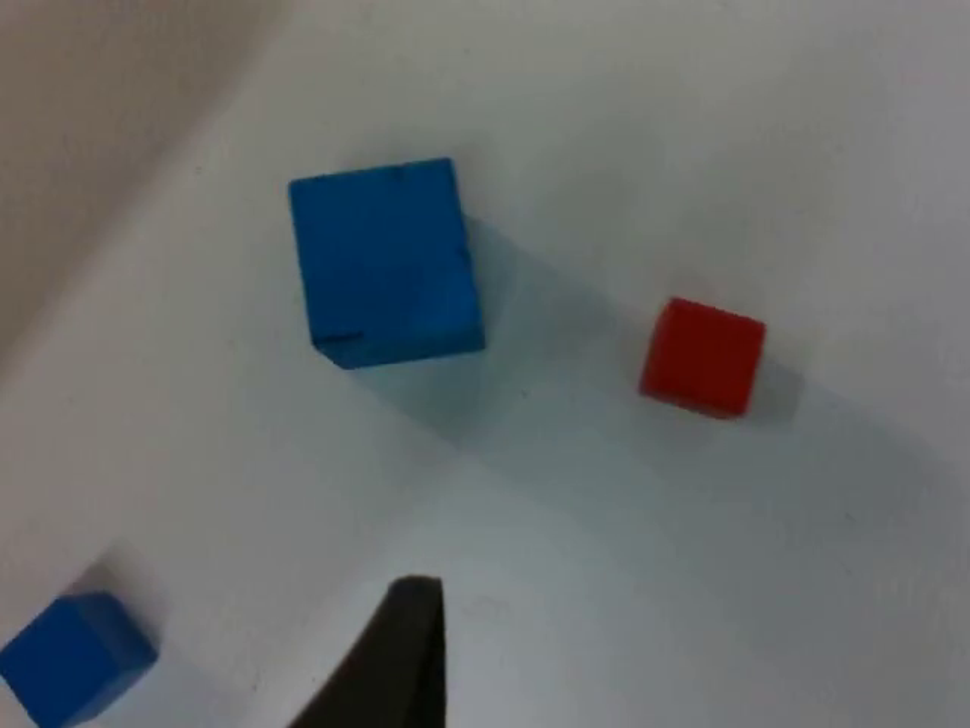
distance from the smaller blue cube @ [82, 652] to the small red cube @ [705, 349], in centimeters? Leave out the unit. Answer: 20.1
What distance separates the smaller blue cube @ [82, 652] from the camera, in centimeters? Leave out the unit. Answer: 26.4
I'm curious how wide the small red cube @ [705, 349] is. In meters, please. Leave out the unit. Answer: 0.032
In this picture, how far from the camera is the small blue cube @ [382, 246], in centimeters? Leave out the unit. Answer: 25.9
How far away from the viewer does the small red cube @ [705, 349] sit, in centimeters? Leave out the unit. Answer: 27.9
